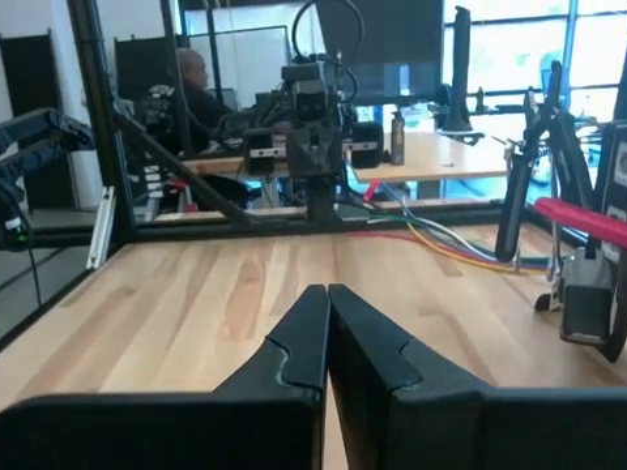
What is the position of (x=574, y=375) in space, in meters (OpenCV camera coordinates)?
(0.227, 0.122, 0.377)

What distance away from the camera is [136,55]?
3733 millimetres

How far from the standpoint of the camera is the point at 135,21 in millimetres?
3958

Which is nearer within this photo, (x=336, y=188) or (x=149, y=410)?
(x=149, y=410)

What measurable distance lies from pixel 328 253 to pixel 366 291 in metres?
0.14

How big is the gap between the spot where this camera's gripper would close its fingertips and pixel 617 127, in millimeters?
309

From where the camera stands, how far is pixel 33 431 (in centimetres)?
3.4

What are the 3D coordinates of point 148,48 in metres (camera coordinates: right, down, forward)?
(-1.471, -1.656, 3.705)

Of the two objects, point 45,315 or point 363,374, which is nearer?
point 363,374

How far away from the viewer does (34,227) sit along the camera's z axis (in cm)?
80.8

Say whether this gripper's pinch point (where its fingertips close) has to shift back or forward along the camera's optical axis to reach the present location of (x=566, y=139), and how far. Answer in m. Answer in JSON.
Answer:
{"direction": "forward", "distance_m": 0.187}

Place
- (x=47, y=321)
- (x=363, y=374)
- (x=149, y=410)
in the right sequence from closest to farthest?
(x=149, y=410) < (x=363, y=374) < (x=47, y=321)

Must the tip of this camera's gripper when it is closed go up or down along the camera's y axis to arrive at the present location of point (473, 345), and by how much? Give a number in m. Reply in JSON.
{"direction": "down", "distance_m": 0.091}

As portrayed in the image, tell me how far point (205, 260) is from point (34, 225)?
1.368 ft

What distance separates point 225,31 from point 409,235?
157.49 inches

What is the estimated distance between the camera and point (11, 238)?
0.77 m

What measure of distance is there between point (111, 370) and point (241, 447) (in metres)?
0.44

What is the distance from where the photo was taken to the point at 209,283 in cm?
58.6

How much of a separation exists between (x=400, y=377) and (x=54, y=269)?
83.3cm

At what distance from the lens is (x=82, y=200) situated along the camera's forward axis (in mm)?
4097

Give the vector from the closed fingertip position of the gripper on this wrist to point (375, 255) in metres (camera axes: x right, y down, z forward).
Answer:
(0.088, 0.013, 0.547)

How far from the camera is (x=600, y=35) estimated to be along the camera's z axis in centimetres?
411.7

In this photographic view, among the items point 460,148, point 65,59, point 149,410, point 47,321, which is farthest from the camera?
point 65,59

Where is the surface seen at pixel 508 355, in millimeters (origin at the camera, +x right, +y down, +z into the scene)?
(184, 114, 406)

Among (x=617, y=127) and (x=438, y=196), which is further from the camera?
(x=438, y=196)

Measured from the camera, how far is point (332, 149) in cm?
55.1

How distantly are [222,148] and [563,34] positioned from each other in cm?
388.3
